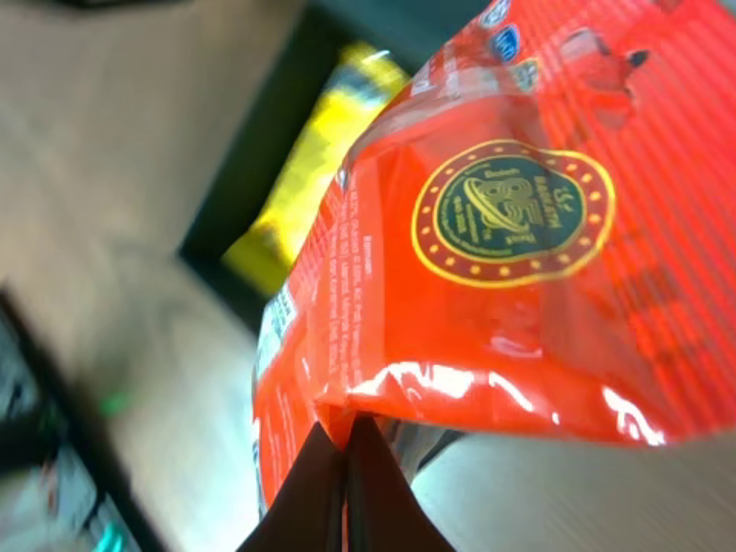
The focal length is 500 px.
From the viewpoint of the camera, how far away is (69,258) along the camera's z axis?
1.654 ft

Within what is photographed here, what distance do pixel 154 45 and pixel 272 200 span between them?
23.7 cm

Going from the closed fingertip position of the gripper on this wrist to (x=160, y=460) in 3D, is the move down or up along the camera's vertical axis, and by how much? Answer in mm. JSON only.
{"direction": "down", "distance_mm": 132}

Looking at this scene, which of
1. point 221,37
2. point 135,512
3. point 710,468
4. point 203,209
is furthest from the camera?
point 135,512

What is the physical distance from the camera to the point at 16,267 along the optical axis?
0.56 metres

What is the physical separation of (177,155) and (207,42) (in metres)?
0.10

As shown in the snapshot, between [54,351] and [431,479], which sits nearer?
[431,479]

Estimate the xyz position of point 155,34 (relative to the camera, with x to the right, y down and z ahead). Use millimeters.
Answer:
(-195, -222, 442)

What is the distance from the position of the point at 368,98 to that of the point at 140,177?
26.7 cm

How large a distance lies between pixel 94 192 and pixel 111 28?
0.535 ft

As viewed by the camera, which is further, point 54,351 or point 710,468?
point 54,351

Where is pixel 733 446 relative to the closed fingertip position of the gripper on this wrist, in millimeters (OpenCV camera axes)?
(180, 47, 152)

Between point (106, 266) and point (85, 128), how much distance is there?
148 millimetres

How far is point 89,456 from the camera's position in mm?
465

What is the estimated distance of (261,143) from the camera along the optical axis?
299 millimetres

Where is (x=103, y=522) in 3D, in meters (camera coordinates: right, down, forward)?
(-0.244, 0.227, 0.441)

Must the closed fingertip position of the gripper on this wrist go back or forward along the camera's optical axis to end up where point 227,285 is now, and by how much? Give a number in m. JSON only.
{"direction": "forward", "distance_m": 0.227}

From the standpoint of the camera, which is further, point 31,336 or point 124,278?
point 31,336

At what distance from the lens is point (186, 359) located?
1.379ft

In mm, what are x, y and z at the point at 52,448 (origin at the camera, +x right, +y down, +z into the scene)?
(-310, 170, 468)

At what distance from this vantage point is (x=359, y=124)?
0.29m

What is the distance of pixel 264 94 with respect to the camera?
0.921 feet

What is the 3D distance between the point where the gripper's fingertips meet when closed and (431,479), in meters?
0.24

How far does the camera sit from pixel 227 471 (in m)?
0.40

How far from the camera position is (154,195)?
442 millimetres

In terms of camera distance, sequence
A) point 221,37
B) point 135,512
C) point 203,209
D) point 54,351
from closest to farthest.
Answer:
1. point 203,209
2. point 221,37
3. point 135,512
4. point 54,351

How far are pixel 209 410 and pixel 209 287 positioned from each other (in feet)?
0.48
